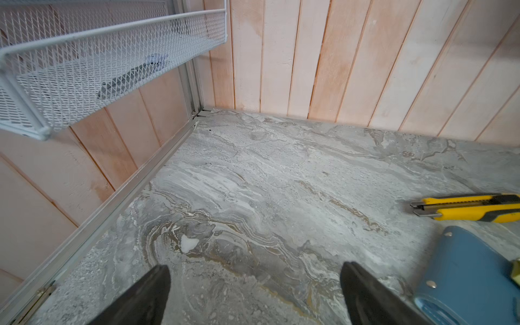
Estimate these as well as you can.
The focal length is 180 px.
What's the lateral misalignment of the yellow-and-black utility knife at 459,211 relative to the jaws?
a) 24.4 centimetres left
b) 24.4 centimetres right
b
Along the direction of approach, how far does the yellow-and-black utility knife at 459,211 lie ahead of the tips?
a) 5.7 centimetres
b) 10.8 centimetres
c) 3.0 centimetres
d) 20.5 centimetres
b
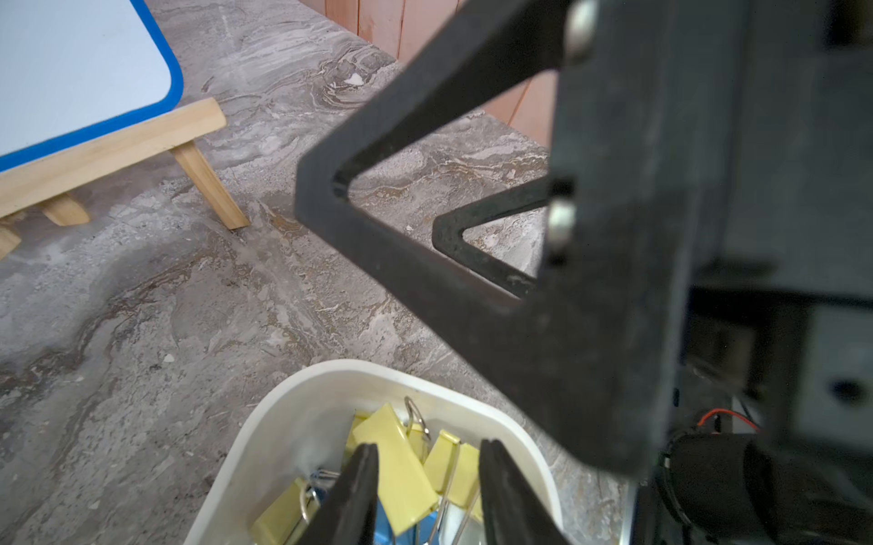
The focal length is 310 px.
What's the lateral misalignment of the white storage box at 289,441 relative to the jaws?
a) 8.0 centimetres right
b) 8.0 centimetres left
b
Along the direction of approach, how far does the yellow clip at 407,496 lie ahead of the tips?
2.9 centimetres.
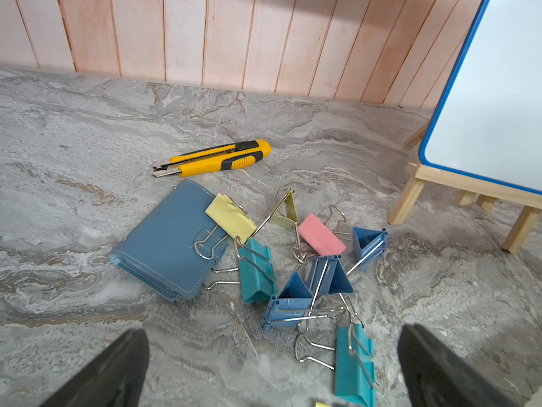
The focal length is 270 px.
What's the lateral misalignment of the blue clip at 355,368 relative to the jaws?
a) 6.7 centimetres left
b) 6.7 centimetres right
b
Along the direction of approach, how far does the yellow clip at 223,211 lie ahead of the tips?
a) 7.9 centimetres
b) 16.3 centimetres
b
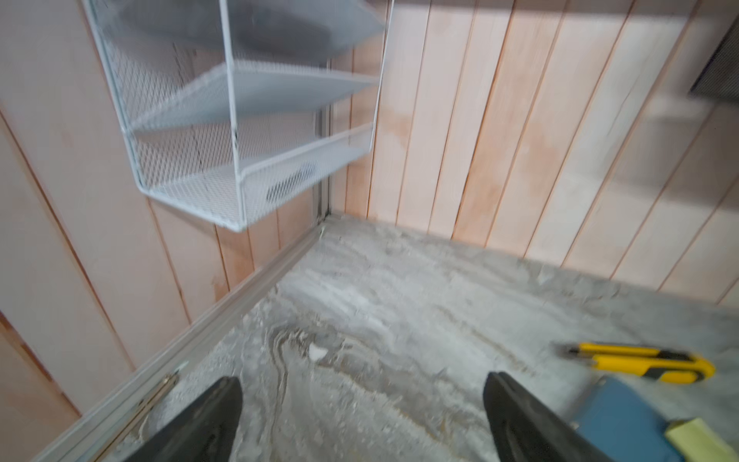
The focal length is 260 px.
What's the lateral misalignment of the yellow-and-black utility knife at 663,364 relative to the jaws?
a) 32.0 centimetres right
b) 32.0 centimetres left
a
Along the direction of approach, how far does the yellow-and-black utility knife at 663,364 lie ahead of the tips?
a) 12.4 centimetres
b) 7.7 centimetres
a
